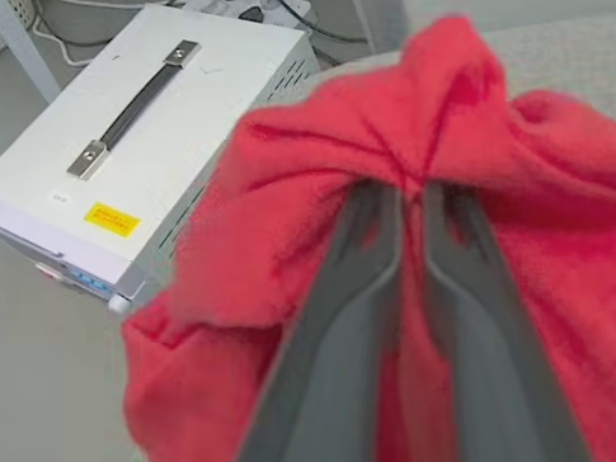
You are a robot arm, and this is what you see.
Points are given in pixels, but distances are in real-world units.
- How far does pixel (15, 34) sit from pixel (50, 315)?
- 35.8 cm.
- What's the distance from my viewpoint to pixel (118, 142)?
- 62.0 cm.
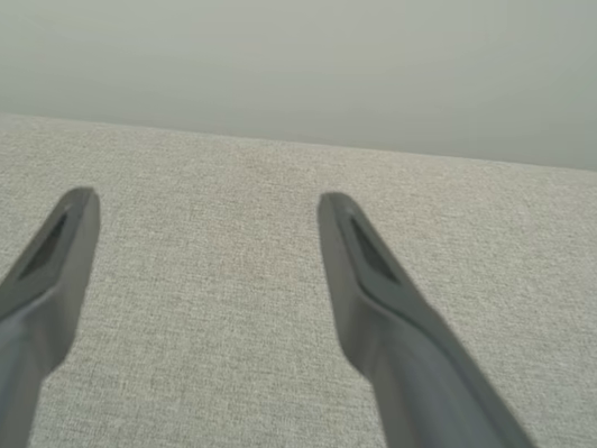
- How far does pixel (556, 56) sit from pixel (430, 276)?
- 34.7 cm.
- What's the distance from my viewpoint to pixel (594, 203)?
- 42.4 cm.
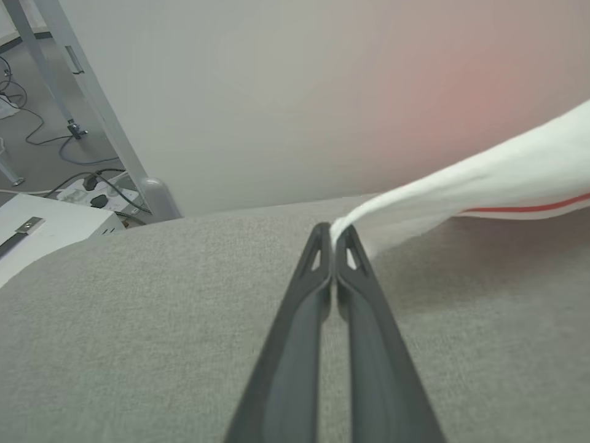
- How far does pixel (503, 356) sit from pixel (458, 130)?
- 36.7 cm.
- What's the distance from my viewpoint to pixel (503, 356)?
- 15.6 cm.
